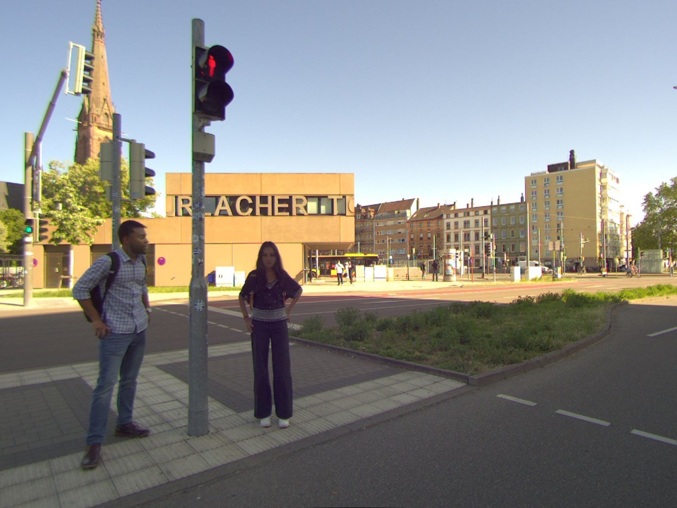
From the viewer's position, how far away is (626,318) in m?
10.4

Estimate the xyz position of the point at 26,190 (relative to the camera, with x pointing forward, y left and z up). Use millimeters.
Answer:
(15903, 11545, 2239)

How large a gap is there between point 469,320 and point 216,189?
77.5ft

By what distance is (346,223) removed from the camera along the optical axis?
2900 centimetres

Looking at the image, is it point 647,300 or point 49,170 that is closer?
point 647,300

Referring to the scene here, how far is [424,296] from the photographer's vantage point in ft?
58.1

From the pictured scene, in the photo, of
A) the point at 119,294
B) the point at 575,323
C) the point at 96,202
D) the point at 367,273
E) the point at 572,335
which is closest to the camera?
the point at 119,294

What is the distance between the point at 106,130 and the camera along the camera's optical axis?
6.06 meters

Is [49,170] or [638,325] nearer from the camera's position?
[638,325]

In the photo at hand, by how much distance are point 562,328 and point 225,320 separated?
24.8 ft

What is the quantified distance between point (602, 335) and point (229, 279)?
23731mm

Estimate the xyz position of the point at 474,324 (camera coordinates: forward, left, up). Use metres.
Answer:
(8.86, -2.94, -1.46)

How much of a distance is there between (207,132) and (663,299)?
718 inches

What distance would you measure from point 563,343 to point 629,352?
110 cm

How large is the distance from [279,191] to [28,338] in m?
21.8

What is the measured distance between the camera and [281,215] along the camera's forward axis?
28894 millimetres

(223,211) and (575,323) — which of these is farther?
(223,211)

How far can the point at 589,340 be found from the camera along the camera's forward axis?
7487 mm

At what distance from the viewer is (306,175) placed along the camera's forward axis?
2901 cm

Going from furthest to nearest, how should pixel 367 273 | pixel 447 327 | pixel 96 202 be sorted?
pixel 96 202
pixel 367 273
pixel 447 327

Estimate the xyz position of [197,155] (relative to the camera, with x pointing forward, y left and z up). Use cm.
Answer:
(365, 121, 81)

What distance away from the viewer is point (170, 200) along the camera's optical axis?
2885cm

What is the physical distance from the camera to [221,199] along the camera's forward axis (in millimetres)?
32604
